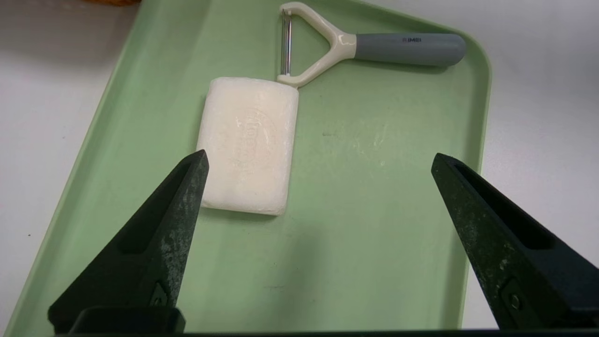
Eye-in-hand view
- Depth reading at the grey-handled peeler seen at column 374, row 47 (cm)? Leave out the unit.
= 22.2
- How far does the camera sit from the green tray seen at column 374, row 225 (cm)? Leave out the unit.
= 21.2
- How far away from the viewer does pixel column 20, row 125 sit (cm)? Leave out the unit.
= 20.5
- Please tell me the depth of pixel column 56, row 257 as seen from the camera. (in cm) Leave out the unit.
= 18.9
